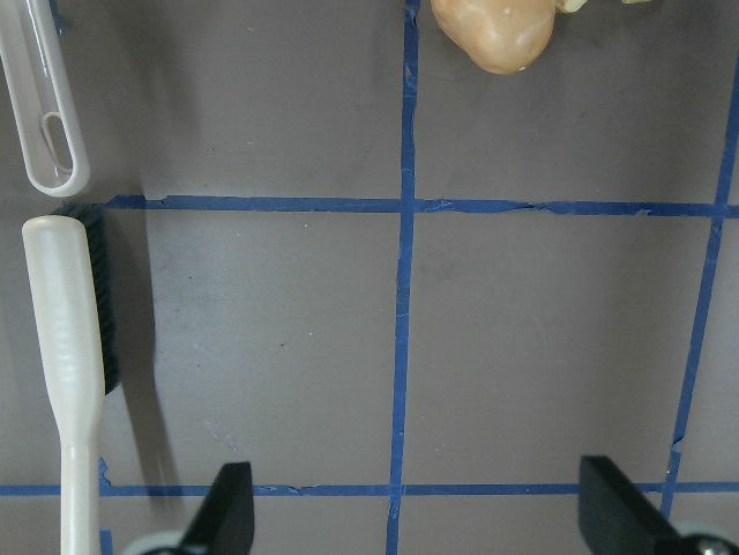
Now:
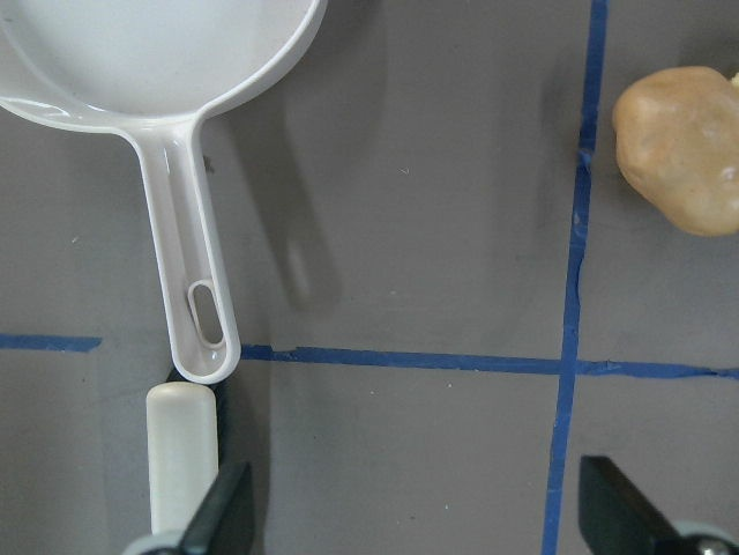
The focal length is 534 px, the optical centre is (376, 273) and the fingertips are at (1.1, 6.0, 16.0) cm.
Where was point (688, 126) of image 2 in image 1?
out of view
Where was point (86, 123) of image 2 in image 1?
out of view
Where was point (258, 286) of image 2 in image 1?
[127, 140]
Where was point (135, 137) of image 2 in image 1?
out of view
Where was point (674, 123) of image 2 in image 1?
out of view
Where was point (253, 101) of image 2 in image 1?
out of view
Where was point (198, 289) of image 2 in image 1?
[51, 120]
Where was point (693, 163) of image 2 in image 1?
[479, 2]
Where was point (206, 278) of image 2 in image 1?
[56, 110]
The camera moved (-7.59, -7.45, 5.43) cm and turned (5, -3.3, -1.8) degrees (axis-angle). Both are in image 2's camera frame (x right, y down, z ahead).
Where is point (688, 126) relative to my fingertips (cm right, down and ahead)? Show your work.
Match in image 1: out of view, so can't triangulate
Depth by eye: about 26.9 cm
Right of the camera = (x - centre x) * depth / focal length = (688 - 376) * 26.9 / 534 = 15.7 cm
Down from the camera = (y - centre y) * depth / focal length = (126 - 273) * 26.9 / 534 = -7.4 cm
From the fingertips = (right, down, depth) - fingertips = (15.7, -7.4, 26.9) - (1.1, 6.0, 16.0) = (14.6, -13.4, 10.9) cm
Between the fingers? no
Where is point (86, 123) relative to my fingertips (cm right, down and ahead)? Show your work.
Match in image 1: out of view, so can't triangulate
Depth by eye: about 26.8 cm
Right of the camera = (x - centre x) * depth / focal length = (86 - 376) * 26.8 / 534 = -14.6 cm
Down from the camera = (y - centre y) * depth / focal length = (123 - 273) * 26.8 / 534 = -7.5 cm
From the fingertips = (right, down, depth) - fingertips = (-14.6, -7.5, 26.8) - (1.1, 6.0, 16.0) = (-15.7, -13.5, 10.8) cm
Between the fingers? no
